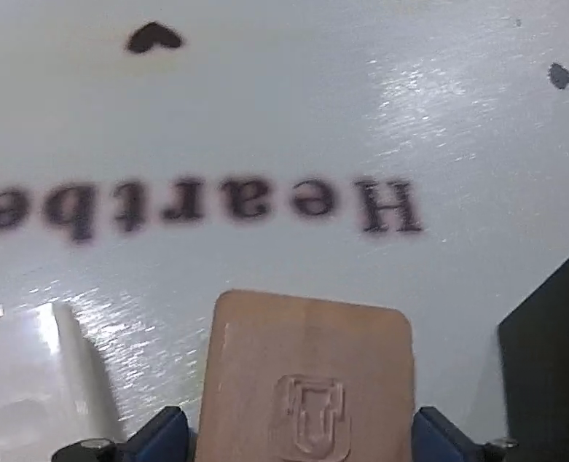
Query: Determine whether the square wooden coaster at pixel (304, 417) or the surface at (277, 150) is closer to the camera. Answer in JSON.
Result: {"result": "square wooden coaster at pixel (304, 417)"}
Query: Is a white table visible? Answer in JSON.
Result: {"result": true}
Query: What depth does the camera see the surface at (160, 393) at, in millimetres? No need to be exact. Answer in JSON.
Result: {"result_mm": 160}
Query: Camera distance of the surface at (141, 148), in millimetres? No need to be exact. Answer in JSON.
Result: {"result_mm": 209}
